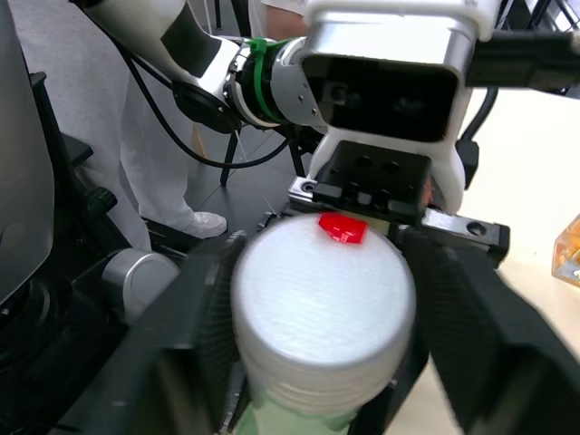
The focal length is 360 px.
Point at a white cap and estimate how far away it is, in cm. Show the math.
Location: (324, 305)
Opposite edges: (323, 230), (323, 412)
Size in pixels = 412 − 230 = 182 px
Real size ≈ 4.1 cm
Depth = focal length × real size / size in pixels = 360 × 4.1 / 182 = 8.1 cm
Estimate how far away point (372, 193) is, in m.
0.12
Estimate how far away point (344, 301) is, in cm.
7.7
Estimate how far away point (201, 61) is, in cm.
28.5
